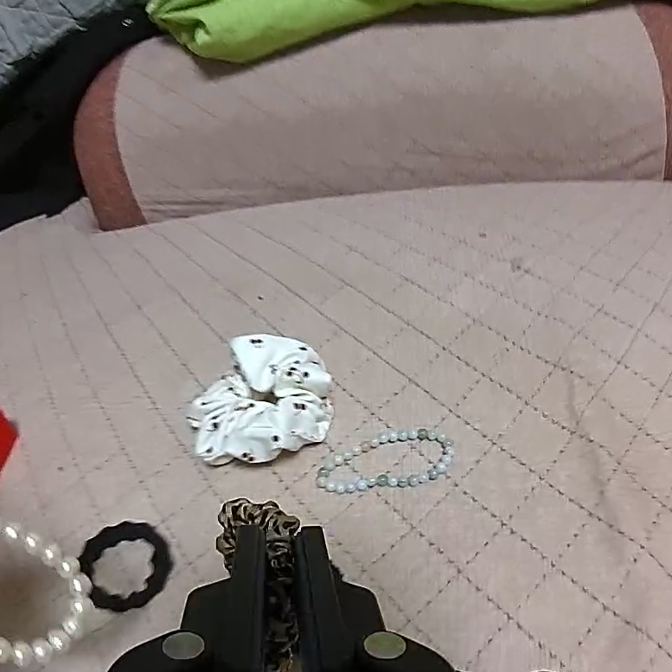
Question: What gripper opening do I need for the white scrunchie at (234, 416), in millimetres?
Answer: 79 millimetres

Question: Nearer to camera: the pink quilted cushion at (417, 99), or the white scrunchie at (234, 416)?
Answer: the white scrunchie

